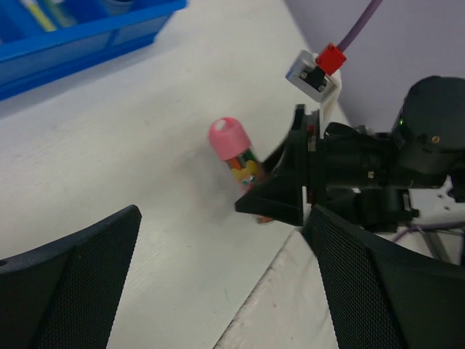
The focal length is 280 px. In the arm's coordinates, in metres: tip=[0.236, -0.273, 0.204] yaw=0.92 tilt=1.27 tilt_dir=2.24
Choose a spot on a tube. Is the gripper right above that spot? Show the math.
Tube: at (236, 149)
Spot straight below the gripper: (110, 249)
Error right in the picture: about 0.095 m
Error up in the picture: about 0.109 m
Picture right, in the arm's axes = (cos(yaw), sin(yaw)) = (cos(0.92), sin(0.92)) = (0.606, 0.796)
Picture up, in the arm's axes = (-sin(yaw), cos(yaw)) = (-0.796, 0.606)
Move = error right * picture right + error up * picture up = 0.095 * (0.606, 0.796) + 0.109 * (-0.796, 0.606) = (-0.029, 0.142) m
Target = tip + move = (0.236, -0.273) + (-0.029, 0.142) = (0.207, -0.131) m
Length of the move = sqrt((-0.029)^2 + 0.142^2) = 0.145 m
Lined up (within 0.02 m)? 0.145 >= 0.02, so no
